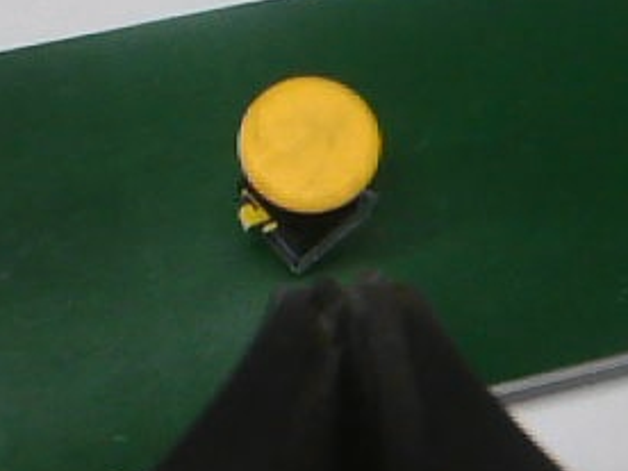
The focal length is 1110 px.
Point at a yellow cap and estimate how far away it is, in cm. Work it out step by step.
Location: (308, 142)
Edges: (237, 145), (381, 145)
Span in the image = 381 - 237 = 144 px
Physical span ≈ 3.8 cm
Depth = focal length × physical span / span in the image = 1110 × 3.8 / 144 = 29.3 cm
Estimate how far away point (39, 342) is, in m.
0.343
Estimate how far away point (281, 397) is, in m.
0.092
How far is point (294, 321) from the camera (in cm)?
10.8
